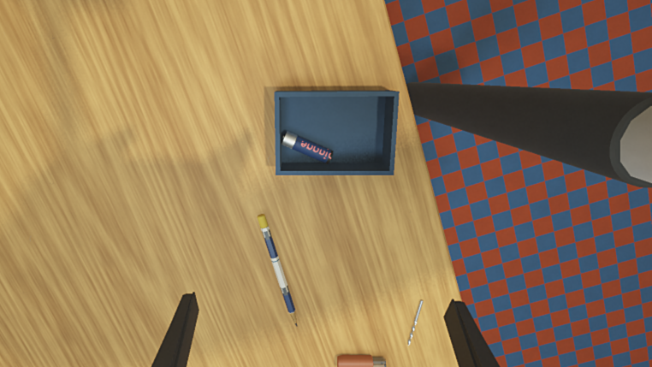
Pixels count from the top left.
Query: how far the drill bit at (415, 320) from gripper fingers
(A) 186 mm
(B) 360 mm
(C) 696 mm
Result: (B) 360 mm
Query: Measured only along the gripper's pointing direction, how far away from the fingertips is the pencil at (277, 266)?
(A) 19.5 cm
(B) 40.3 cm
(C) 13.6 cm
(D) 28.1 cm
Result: (A) 19.5 cm
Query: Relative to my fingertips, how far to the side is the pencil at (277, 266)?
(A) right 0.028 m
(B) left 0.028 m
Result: (B) left 0.028 m
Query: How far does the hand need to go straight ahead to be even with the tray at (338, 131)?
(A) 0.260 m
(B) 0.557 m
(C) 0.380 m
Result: (A) 0.260 m
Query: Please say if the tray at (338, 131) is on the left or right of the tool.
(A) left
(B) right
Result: (B) right
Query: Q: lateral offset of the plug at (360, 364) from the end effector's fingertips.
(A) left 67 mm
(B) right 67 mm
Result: (B) right 67 mm
